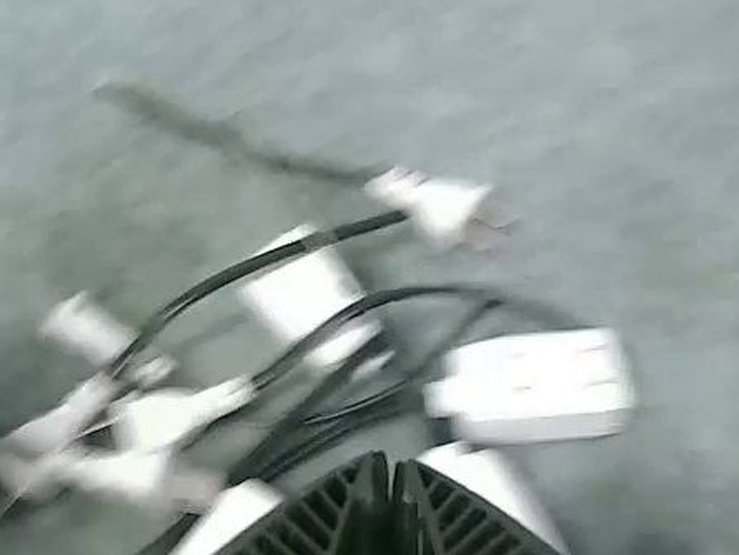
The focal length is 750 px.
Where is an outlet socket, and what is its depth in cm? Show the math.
Location: (535, 384)
Edge pixels: (424, 395), (633, 380)
Span in pixels = √((633 - 424)² + (395 - 380)²) = 210 px
Real span ≈ 6.9 cm
Depth = focal length × real span / span in pixels = 750 × 6.9 / 210 = 24.6 cm
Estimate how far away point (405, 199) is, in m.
0.29
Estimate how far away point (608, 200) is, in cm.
28.5
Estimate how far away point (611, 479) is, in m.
0.23
